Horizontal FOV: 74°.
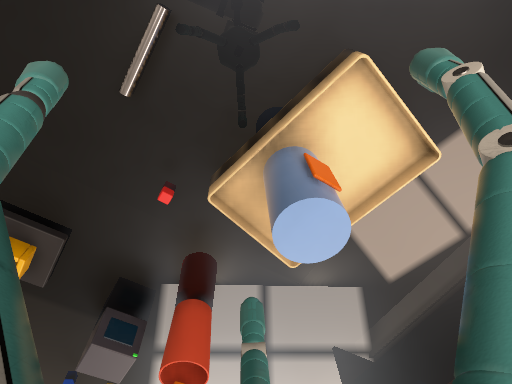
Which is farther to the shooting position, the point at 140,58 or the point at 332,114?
the point at 332,114

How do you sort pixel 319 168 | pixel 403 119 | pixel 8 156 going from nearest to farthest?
pixel 8 156
pixel 319 168
pixel 403 119

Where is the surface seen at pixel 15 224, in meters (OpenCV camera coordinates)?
(-0.282, 0.038, 0.400)

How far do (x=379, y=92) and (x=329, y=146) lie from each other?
7.5 cm

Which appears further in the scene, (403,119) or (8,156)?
(403,119)

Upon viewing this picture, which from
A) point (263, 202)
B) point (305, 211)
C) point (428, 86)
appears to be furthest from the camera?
point (263, 202)

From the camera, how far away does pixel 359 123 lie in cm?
37.2

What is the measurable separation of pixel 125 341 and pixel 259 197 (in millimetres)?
267

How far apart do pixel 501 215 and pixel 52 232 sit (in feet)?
1.500

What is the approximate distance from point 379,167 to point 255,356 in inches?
11.43

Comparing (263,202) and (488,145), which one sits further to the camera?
(263,202)

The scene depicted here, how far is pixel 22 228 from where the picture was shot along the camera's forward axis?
40.3 centimetres

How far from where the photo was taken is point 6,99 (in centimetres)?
10.7

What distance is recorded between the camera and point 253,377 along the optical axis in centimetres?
15.8

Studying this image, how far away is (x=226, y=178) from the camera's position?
14.59 inches

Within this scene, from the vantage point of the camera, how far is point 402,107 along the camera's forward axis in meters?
0.347

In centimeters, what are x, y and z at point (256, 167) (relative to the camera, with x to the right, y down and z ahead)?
(0.1, -2.8, 39.1)

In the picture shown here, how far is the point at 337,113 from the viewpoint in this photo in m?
0.365

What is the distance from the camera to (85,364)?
44.8cm

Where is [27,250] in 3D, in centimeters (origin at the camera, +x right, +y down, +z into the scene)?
(-27.1, 6.9, 40.5)

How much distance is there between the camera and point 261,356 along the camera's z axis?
174 millimetres

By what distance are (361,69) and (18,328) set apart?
35.6 cm

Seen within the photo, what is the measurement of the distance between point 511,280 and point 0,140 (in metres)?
0.117
